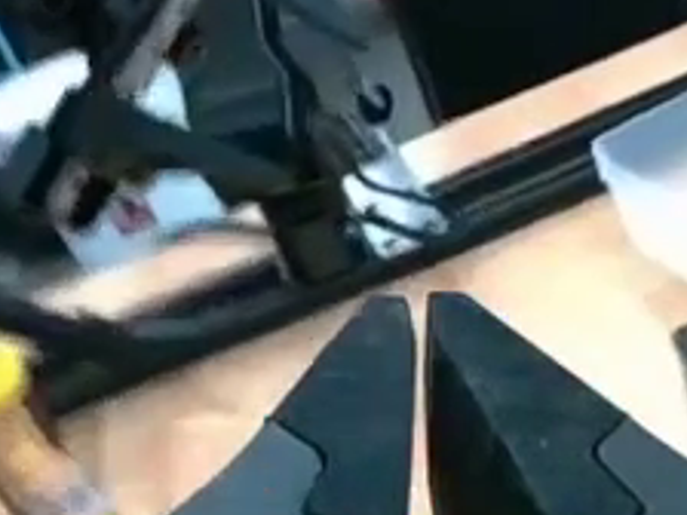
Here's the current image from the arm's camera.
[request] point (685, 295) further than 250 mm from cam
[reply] yep
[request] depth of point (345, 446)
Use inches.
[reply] 2.8 in
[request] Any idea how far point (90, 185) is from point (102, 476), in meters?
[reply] 0.280 m
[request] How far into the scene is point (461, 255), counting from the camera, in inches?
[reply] 26.2 in
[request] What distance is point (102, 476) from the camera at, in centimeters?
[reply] 60.9 cm
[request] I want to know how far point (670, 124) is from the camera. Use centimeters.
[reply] 61.7 cm
